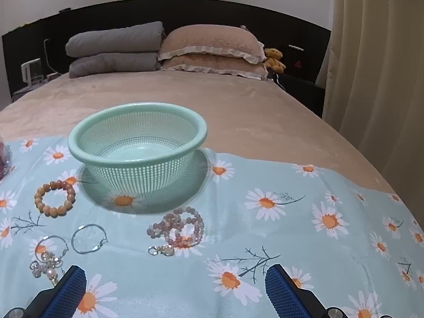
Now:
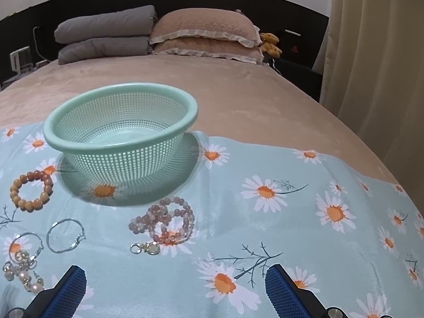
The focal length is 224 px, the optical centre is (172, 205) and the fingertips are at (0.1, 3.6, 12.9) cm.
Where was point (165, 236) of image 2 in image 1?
[179, 240]
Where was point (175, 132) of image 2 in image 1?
[187, 150]
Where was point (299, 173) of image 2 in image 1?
[298, 185]
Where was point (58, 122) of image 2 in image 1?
[81, 137]
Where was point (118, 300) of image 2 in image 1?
[138, 293]
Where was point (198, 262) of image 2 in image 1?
[208, 262]
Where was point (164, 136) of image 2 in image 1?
[178, 153]
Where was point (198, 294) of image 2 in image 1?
[207, 288]
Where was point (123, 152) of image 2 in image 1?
[141, 167]
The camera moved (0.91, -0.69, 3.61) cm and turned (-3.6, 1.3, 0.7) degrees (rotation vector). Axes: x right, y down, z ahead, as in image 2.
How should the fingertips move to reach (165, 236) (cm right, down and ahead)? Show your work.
In image 1: (179, 240)
Lens distortion: small
Without the rotation = (179, 240) rotated by (3.6, -1.3, -0.7) degrees = (174, 226)
Disparity in y = 226 - 236 = -10 px
Pixels from centre = 226 - 205 = 21 px
Depth = (focal length * move down - pixels from centre * move ahead) / disparity = (224 * (-0.69) - 21 * 3.61) / (-10) = (-154.56 - 75.81) / (-10) = -230.37 / (-10) = 23.0 cm
Right of the camera = (x - centre x) * depth / focal length = (165 - 172) * 23.0 / 224 = -0.7 cm
Down from the camera = (y - centre y) * depth / focal length = (236 - 205) * 23.0 / 224 = 3.2 cm
From the fingertips = (right, down, depth) - fingertips = (-0.7, 3.2, 23.0) - (0.1, 3.6, 12.9) = (-0.8, -0.4, 10.1) cm
Between the fingers? no
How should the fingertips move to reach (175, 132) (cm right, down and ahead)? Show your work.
In image 1: (187, 150)
Lens distortion: small
Without the rotation = (187, 150) rotated by (3.6, -1.3, -0.7) degrees = (181, 135)
Disparity in x = 181 - 175 = 6 px, too small to triangulate
Depth by eye ~ 22.4 cm
Right of the camera ~ 0.3 cm
Down from the camera ~ -7.6 cm
From the fingertips = (right, down, depth) - fingertips = (0.3, -7.6, 22.4) - (0.1, 3.6, 12.9) = (0.2, -11.2, 9.5) cm
Between the fingers? no
